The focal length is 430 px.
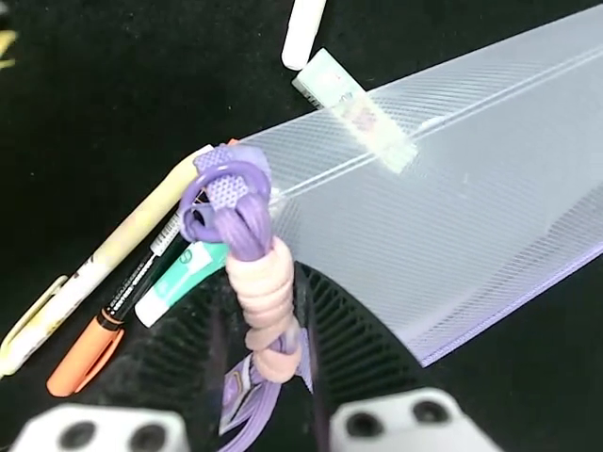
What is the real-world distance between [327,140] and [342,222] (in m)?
0.038

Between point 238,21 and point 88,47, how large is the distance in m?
0.063

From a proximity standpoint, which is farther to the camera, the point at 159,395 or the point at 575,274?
the point at 575,274

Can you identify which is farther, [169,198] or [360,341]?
[169,198]

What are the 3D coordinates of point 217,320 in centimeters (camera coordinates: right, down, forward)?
(-2.0, 2.5, 10.9)

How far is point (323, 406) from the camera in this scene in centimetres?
8.5

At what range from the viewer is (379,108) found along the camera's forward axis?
0.196 meters

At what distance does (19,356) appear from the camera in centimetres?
18.9

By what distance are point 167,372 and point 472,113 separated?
17.8 cm

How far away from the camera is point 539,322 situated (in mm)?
228

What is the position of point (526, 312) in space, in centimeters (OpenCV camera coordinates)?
(12.1, 4.8, 22.6)

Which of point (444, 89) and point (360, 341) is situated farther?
point (444, 89)

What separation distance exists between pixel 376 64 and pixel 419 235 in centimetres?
8.4

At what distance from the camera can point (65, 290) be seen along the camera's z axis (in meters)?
0.187

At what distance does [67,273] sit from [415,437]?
0.565 feet

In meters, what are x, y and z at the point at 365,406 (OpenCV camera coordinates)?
(0.013, 0.034, 0.079)

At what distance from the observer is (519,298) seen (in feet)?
0.736

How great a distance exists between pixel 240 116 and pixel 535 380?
0.691 ft

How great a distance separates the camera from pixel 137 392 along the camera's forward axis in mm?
86

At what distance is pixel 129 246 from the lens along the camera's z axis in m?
0.187

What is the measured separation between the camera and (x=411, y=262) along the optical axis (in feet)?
0.695
